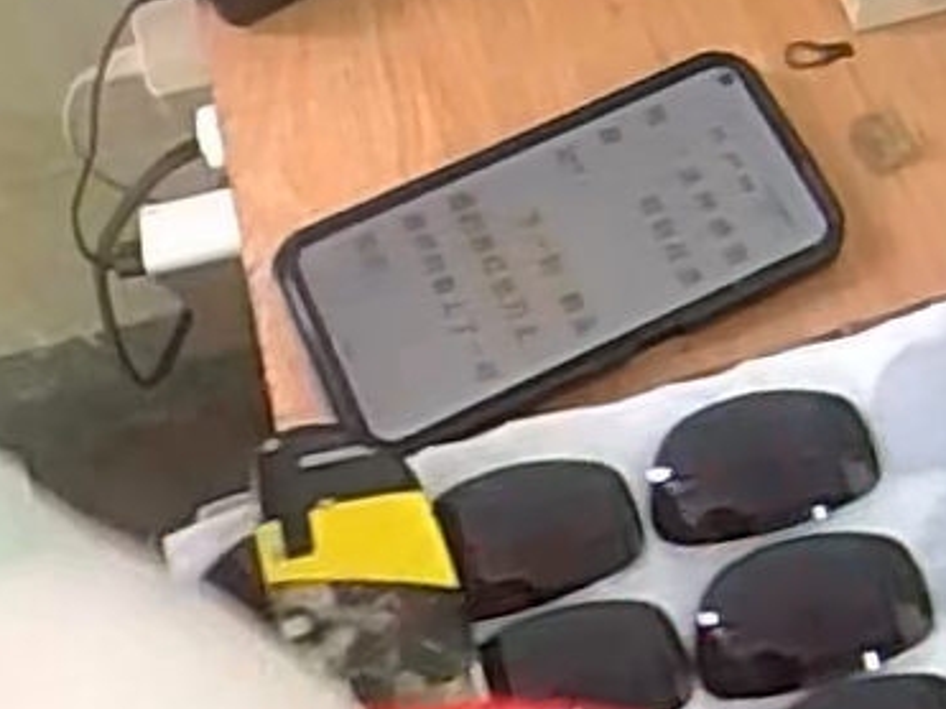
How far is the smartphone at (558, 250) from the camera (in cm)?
50.0
